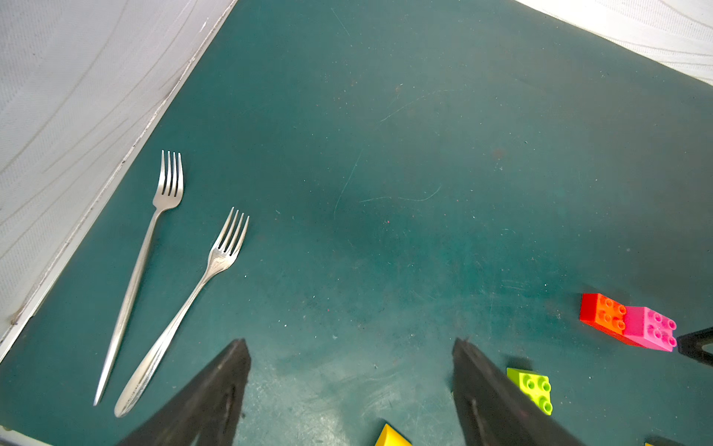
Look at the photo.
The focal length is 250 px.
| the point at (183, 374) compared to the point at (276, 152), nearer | The point at (183, 374) |
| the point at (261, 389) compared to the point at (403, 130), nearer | The point at (261, 389) |
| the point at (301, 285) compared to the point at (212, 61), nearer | The point at (301, 285) |
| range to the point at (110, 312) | 23.8 centimeters |
